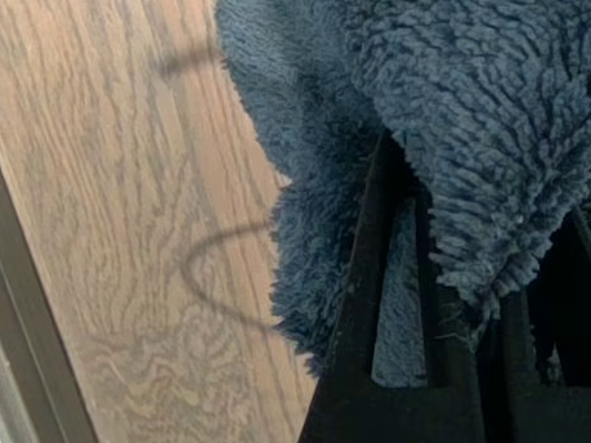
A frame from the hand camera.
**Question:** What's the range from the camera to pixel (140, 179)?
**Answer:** 53.1 centimetres

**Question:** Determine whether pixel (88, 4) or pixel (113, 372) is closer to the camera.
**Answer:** Pixel (88, 4)

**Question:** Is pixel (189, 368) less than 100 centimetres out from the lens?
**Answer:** Yes

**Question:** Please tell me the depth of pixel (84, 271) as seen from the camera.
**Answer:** 56.5 centimetres

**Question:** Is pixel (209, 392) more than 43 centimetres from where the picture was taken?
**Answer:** Yes

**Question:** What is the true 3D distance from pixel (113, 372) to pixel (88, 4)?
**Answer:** 25.5 centimetres

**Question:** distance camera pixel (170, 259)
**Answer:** 55.4 centimetres

